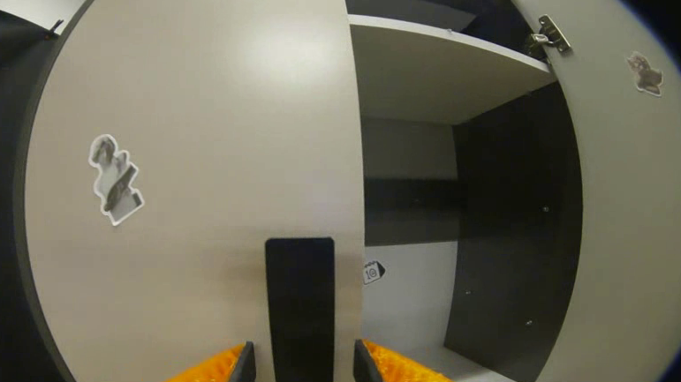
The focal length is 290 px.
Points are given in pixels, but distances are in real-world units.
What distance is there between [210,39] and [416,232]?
42.7 centimetres

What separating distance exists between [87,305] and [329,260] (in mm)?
168

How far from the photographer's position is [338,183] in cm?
15.1

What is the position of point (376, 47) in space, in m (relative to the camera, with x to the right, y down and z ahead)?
(0.036, -0.148, 0.223)

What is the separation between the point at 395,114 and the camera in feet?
1.37

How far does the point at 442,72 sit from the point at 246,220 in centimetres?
26.0

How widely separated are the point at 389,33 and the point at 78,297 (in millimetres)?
326

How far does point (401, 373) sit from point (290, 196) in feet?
0.37

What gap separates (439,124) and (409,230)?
0.708 ft

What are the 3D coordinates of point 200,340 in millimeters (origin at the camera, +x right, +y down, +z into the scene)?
(-82, 100, 130)

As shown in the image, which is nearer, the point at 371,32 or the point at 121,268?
the point at 121,268

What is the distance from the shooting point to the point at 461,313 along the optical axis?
404 mm

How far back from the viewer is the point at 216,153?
14.2 centimetres

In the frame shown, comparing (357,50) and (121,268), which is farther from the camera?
(357,50)

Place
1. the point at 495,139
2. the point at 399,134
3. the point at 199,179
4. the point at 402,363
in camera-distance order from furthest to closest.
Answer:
the point at 399,134 > the point at 495,139 > the point at 199,179 > the point at 402,363

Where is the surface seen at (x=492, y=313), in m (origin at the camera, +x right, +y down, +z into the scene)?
(0.221, 0.185, 0.322)

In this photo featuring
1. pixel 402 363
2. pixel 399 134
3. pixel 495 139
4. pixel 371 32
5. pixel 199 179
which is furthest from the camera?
pixel 399 134

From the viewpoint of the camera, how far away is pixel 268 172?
14.6 centimetres

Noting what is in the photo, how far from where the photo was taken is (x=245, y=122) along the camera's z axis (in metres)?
0.15

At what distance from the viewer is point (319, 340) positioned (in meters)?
0.12

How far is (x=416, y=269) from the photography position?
45.8cm

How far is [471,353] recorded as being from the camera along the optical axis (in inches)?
13.60

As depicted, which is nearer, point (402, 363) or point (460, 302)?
point (402, 363)
